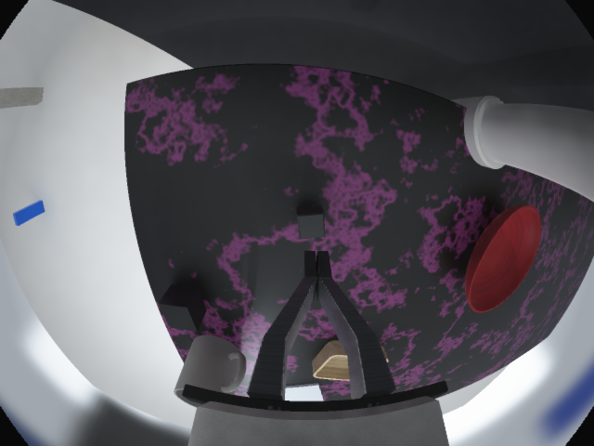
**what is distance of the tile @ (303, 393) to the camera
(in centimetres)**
36.0 centimetres.

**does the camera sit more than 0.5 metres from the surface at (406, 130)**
No.

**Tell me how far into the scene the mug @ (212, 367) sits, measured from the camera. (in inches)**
9.4 inches.

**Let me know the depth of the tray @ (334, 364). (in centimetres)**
31.7 centimetres.

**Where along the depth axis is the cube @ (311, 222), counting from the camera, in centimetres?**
19.4 centimetres.

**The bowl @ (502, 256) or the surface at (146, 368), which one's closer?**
The bowl @ (502, 256).

